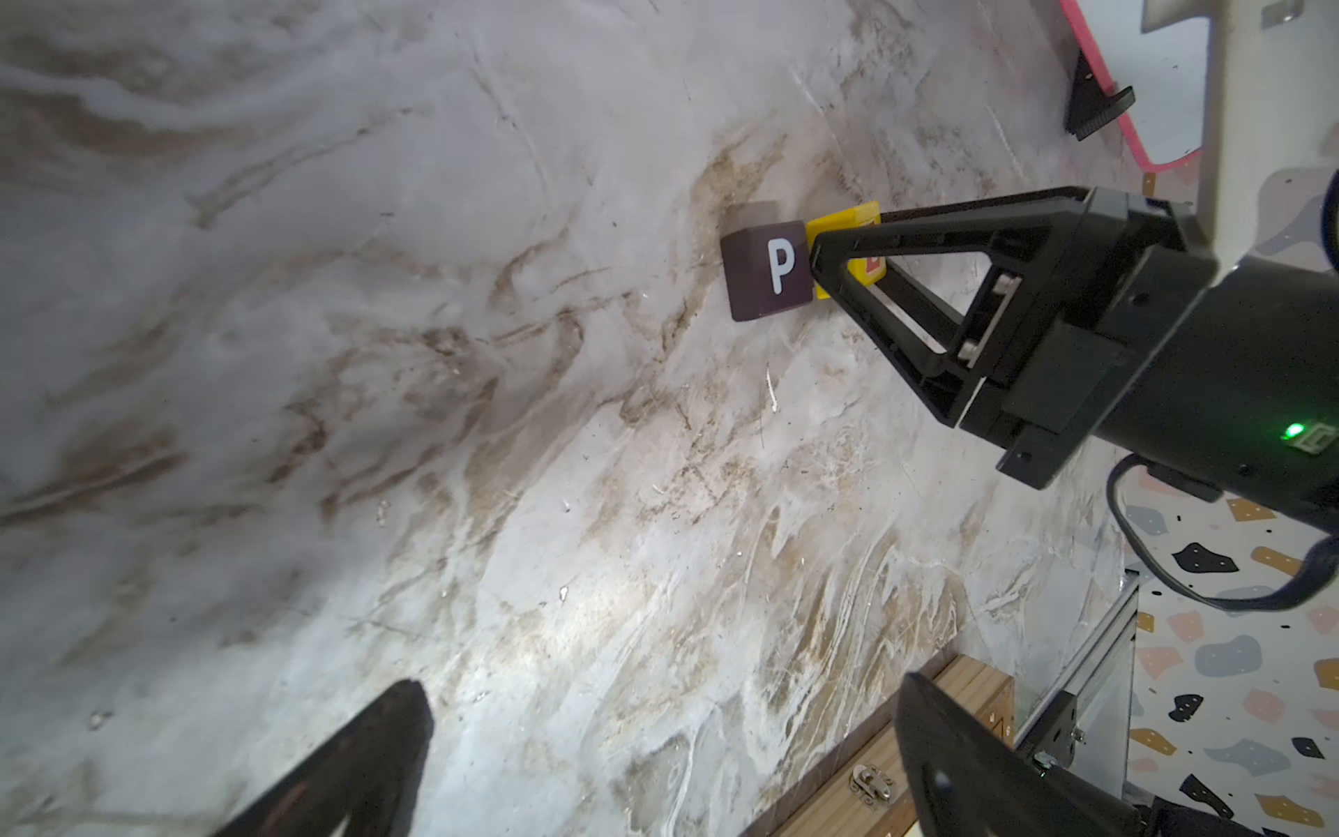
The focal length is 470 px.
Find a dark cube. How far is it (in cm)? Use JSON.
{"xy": [764, 254], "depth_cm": 16.6}
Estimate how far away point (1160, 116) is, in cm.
32.6
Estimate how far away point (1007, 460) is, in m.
0.142
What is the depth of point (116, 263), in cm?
9.4
